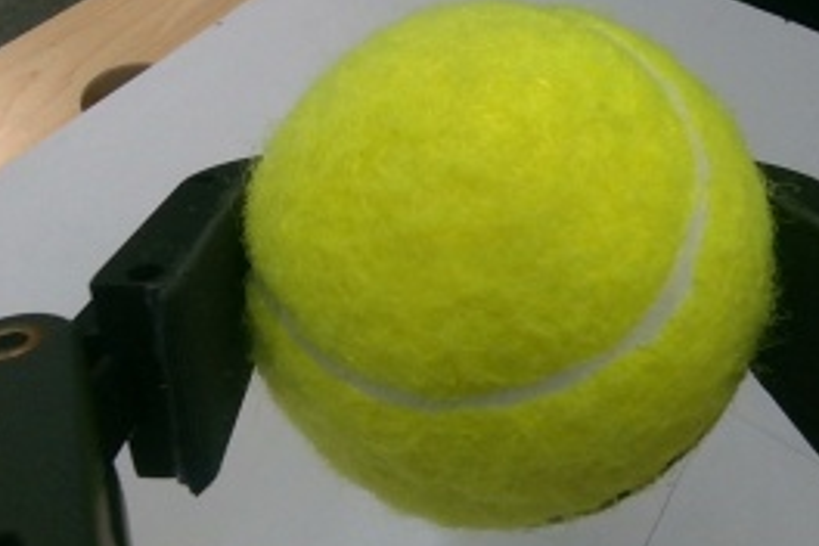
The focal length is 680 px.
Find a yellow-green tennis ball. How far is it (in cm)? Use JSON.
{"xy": [507, 262], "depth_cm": 7.4}
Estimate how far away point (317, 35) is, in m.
0.35
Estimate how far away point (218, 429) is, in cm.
8.9
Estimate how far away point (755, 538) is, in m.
0.22
